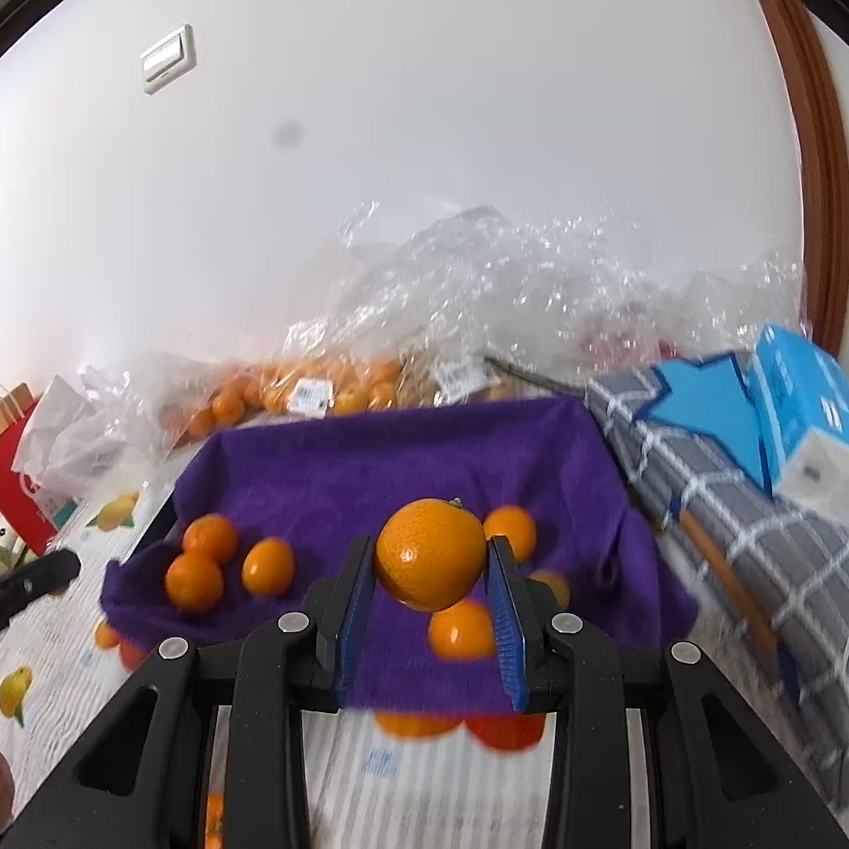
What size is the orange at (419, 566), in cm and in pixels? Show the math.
True size ~ 3.2 cm
Opposite edges: (396, 598), (463, 509)
Size in pixels = sqrt((463 - 396)**2 + (598 - 509)**2) = 111 px
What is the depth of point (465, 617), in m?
0.17
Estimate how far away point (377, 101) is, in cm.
31.1
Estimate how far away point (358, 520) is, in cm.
27.4
